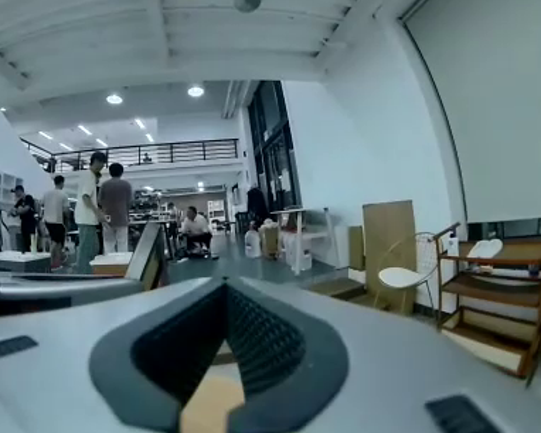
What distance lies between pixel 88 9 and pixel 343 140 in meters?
2.983

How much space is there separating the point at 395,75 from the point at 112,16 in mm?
2613

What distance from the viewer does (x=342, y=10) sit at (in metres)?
1.561

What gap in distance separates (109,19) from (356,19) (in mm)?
2421

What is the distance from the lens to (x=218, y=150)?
4.752 m

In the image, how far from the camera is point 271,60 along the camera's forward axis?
7.032ft

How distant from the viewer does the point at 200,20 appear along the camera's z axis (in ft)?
4.552

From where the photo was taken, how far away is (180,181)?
4695mm

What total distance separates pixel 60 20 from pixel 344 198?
3.584 meters

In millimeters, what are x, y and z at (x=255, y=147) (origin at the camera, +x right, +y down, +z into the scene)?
(-334, -1679, 5058)

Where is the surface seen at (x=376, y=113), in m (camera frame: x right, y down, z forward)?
(1.074, -0.946, 1.887)

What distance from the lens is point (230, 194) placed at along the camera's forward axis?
16.972 ft

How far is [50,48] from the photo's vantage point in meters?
0.987

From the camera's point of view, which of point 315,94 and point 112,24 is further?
point 315,94

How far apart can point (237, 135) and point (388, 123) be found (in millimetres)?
3765

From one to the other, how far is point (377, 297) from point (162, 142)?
4.844m

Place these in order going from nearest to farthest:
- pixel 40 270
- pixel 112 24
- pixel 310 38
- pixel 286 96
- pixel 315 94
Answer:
pixel 112 24
pixel 40 270
pixel 310 38
pixel 315 94
pixel 286 96

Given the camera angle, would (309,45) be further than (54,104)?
No

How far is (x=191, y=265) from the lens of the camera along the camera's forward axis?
3350mm

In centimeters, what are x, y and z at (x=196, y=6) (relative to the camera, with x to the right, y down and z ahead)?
(-57.0, -181.4, 120.8)

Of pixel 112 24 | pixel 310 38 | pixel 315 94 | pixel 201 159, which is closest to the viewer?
pixel 112 24

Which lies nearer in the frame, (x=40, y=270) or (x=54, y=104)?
(x=40, y=270)

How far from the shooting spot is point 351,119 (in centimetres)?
221.5
